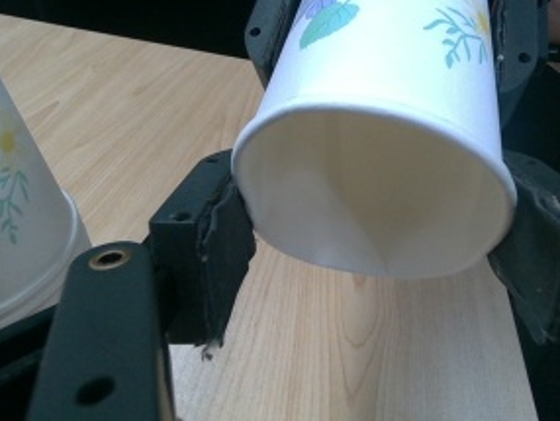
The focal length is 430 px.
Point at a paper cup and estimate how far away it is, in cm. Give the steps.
Pixel: (373, 177)
Edges: (257, 114), (496, 114)
Apparent span = 496 - 257 = 239 px
Physical span: about 4.5 cm
Depth = focal length * physical span / apparent span = 430 * 4.5 / 239 = 8.1 cm
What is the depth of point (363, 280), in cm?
27.6
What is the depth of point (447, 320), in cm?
26.3
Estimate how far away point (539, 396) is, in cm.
26.9
